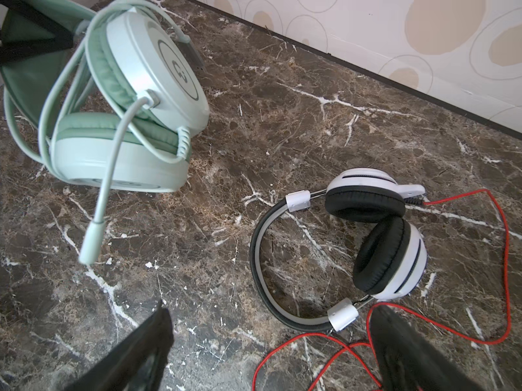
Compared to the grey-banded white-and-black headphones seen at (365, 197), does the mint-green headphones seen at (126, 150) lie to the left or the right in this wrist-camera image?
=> Left.
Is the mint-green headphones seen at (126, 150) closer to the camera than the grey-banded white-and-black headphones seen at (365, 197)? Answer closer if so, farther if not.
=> Closer.
